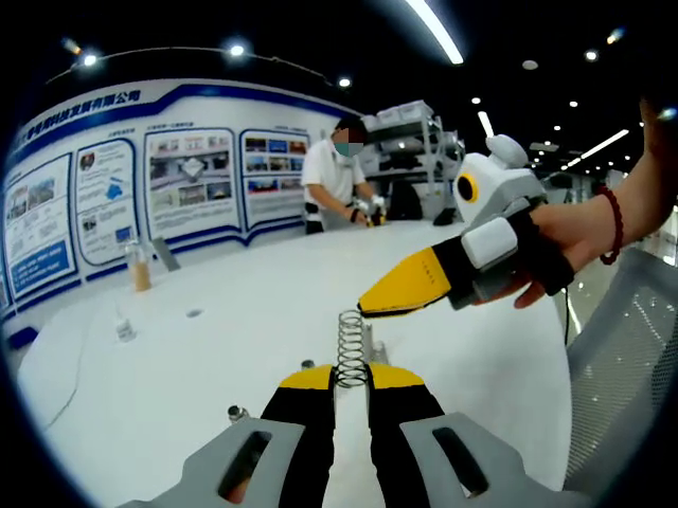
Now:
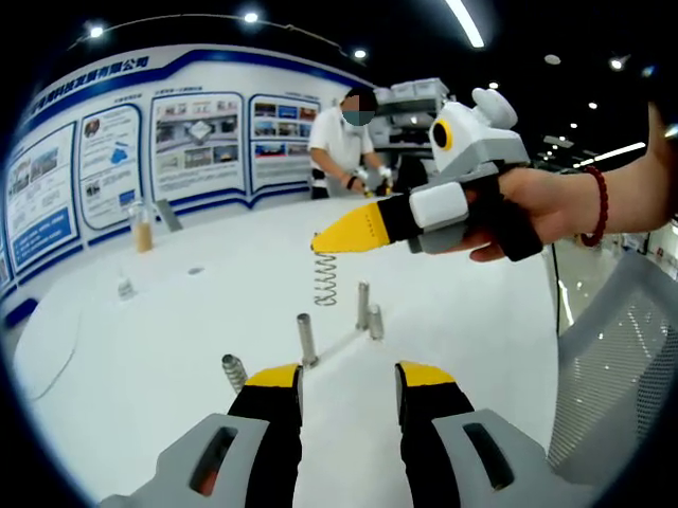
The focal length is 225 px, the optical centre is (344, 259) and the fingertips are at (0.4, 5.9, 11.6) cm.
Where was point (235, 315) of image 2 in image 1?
[238, 360]
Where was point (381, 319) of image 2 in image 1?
[386, 355]
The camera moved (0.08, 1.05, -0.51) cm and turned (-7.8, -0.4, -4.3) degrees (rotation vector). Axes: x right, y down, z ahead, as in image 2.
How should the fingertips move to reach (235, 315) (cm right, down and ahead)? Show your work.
In image 1: (238, 360)
Lens distortion: too large to triangulate
Depth by eye ≈ 27.4 cm
Right of the camera ≈ -14.8 cm
Down from the camera ≈ 7.7 cm
From the fingertips = (right, down, depth) - fingertips = (-14.8, 7.7, 27.4) - (0.4, 5.9, 11.6) = (-15.2, 1.8, 15.8) cm
Between the fingers? no
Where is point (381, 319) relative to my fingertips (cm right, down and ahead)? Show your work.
In image 1: (386, 355)
Lens distortion: small
Without the rotation = (386, 355) rotated by (7.8, 0.4, 4.3) degrees = (380, 323)
Disparity in y = 323 - 319 = 4 px, too small to triangulate
Depth by eye ≈ 25.7 cm
Right of the camera ≈ 4.4 cm
Down from the camera ≈ 7.0 cm
From the fingertips = (right, down, depth) - fingertips = (4.4, 7.0, 25.7) - (0.4, 5.9, 11.6) = (4.0, 1.1, 14.1) cm
Between the fingers? no
